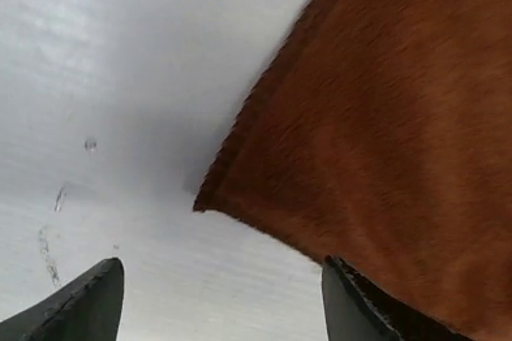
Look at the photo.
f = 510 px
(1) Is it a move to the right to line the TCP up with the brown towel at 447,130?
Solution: Yes
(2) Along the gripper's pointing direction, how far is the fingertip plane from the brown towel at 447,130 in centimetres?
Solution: 4.0 centimetres
